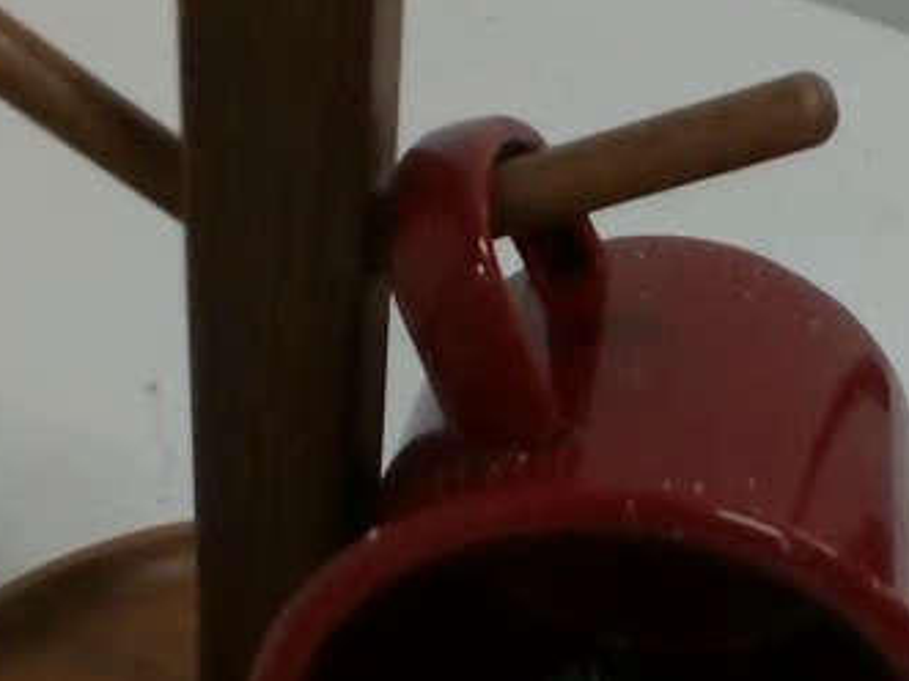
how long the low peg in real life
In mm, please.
45
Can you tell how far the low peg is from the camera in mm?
207
